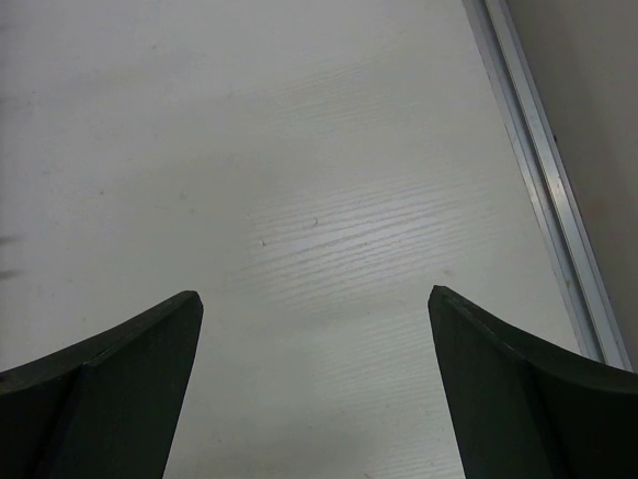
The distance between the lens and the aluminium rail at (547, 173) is 11.7 in.
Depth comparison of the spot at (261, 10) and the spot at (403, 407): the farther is the spot at (261, 10).
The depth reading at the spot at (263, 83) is 12.4 in.
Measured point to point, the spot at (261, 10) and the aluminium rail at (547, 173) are 9.5 in apart.
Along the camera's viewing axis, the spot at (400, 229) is 11.2 in out.
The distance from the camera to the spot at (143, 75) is 12.8 in.
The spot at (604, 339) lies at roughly 10.9 in from the camera.
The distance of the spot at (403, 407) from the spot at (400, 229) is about 4.4 in.
